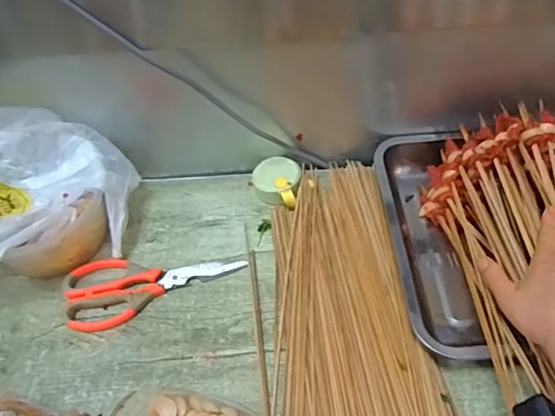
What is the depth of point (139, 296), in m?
0.545
